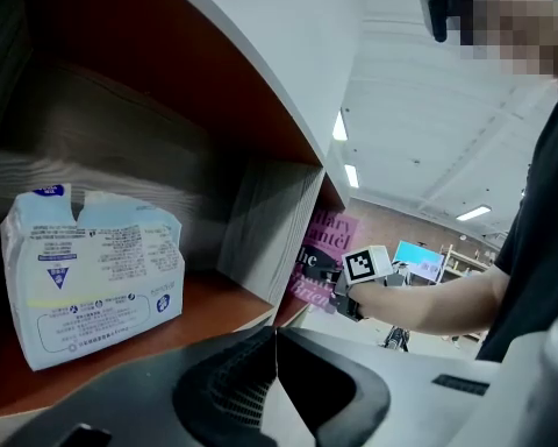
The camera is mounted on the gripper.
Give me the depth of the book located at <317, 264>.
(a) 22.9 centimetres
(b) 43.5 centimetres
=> (b)
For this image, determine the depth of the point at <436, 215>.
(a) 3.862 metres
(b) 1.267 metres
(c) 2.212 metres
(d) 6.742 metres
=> (a)
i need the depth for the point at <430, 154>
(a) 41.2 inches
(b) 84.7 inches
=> (b)
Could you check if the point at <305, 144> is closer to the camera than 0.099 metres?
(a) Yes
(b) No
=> (b)
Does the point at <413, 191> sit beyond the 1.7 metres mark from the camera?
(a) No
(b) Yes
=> (b)
